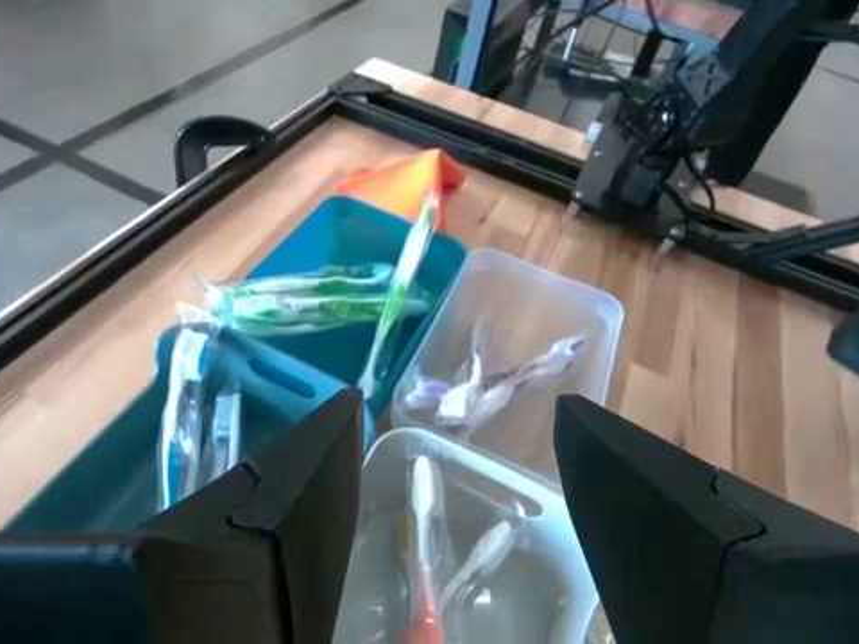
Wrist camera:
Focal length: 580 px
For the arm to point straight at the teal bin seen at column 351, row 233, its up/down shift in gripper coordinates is 39 mm down.
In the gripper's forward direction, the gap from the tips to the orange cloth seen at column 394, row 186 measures 437 mm.
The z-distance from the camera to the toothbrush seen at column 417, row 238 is 454 mm.
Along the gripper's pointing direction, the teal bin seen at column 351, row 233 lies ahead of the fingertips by 396 mm.
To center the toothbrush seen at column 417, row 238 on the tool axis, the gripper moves 4 mm left and 35 mm down.
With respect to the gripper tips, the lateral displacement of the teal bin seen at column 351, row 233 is 60 mm left.
